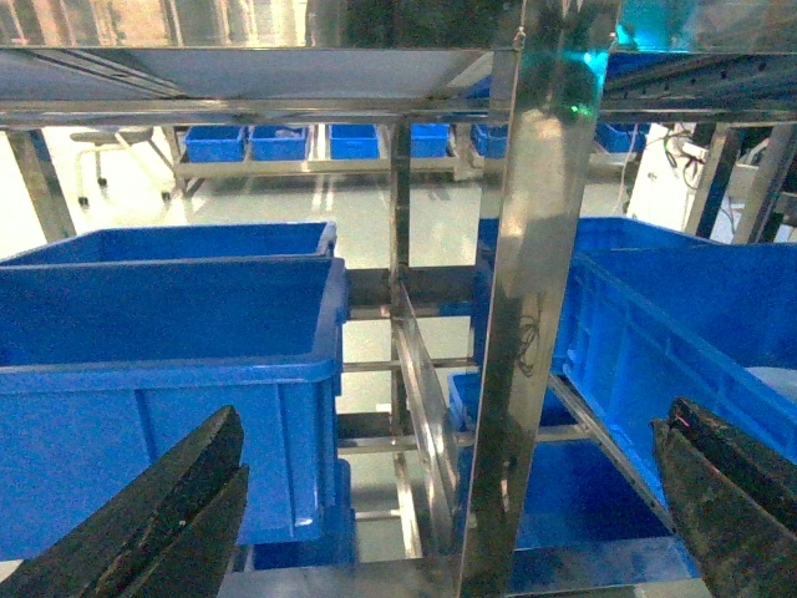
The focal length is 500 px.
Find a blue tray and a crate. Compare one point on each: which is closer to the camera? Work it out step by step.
Blue tray: at (115, 249), depth ~ 99.5 cm
Crate: at (97, 411), depth ~ 35.9 cm
Depths: 35.9 < 99.5
Closer to the camera: crate
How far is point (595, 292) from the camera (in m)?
0.568
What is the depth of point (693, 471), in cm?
8.9
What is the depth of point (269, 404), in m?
0.370
